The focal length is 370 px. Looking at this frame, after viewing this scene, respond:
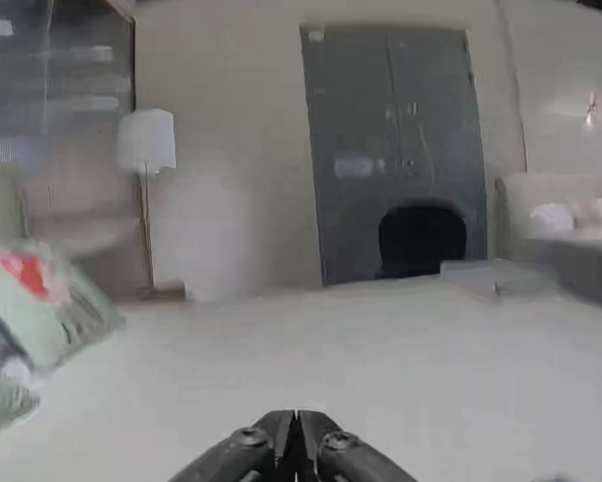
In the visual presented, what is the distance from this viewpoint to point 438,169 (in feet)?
9.37

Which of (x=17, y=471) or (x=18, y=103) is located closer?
(x=17, y=471)

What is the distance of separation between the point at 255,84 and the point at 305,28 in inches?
24.83

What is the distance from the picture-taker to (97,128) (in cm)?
212.9

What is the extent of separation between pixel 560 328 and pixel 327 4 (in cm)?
293.7

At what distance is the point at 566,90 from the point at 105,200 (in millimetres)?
3976

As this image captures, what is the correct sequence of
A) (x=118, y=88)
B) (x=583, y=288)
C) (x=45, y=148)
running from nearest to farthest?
(x=45, y=148) → (x=583, y=288) → (x=118, y=88)

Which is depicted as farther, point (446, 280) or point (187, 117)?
point (187, 117)

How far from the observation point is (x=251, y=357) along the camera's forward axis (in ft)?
2.61

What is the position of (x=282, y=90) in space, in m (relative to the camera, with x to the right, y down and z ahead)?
(-0.149, -1.176, 2.752)

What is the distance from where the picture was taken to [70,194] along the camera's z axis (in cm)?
177.5

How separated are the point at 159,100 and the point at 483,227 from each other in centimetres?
287.0

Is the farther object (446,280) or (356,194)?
(356,194)

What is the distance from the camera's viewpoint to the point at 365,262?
2926 millimetres

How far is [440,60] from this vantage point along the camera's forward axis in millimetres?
2753

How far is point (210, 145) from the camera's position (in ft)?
9.10

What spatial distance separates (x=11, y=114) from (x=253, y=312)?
4.588 feet

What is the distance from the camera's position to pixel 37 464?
40.3 cm

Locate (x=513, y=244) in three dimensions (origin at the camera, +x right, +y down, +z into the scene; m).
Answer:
(1.722, 0.014, 2.714)

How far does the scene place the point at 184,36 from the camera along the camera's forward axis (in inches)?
105.92

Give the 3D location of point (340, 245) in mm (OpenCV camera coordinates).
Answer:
(307, 32, 2902)

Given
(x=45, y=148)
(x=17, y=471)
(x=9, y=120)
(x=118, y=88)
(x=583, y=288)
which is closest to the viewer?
(x=17, y=471)

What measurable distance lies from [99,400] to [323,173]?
8.000 feet
